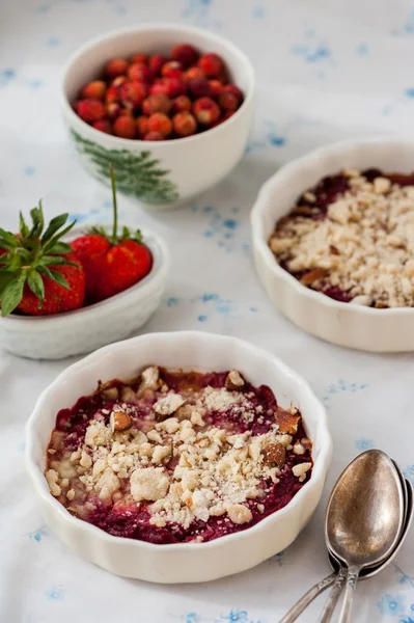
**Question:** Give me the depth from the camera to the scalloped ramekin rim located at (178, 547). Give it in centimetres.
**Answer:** 52.1 cm from the camera.

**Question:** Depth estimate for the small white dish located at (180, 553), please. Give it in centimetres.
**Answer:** Somewhere near 52.2 cm.

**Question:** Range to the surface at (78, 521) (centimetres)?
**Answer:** It's about 53.3 cm away.

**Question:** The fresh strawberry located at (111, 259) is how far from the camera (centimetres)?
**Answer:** About 63.1 cm.

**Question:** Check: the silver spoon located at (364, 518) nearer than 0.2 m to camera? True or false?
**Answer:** False.

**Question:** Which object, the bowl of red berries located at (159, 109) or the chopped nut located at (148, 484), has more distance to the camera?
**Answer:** I think the bowl of red berries.

